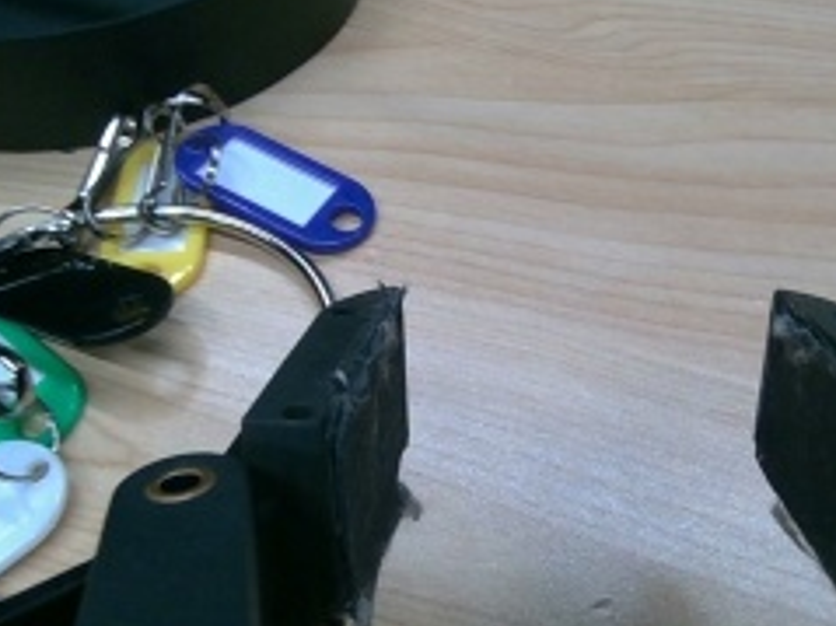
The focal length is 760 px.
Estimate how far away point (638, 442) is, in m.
0.140
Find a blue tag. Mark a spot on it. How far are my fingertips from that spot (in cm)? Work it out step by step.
Where the fingertips would meet: pixel (583, 365), depth ≈ 11.2 cm
Blue tag: pixel (260, 180), depth ≈ 16.9 cm
Ahead = object depth − fingertip depth = 16.9 − 11.2 = 5.7 cm
Right of the fingertips ≈ -6.7 cm
Down from the fingertips ≈ -3.8 cm
Straight-line distance = √(ahead² + right² + down²) = √(5.7² + (-6.7)² + (-3.8)²) = 9.6 cm
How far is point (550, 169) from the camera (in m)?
0.181
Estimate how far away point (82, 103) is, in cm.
17.1
